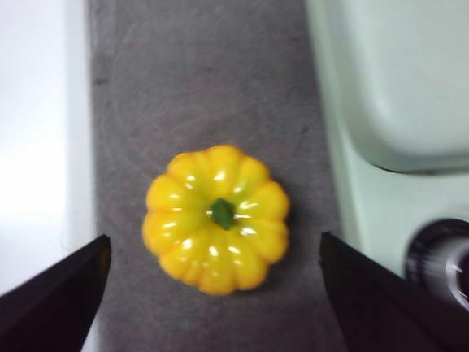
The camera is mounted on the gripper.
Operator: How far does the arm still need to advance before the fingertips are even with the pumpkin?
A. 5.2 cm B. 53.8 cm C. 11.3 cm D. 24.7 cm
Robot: A. 5.2 cm
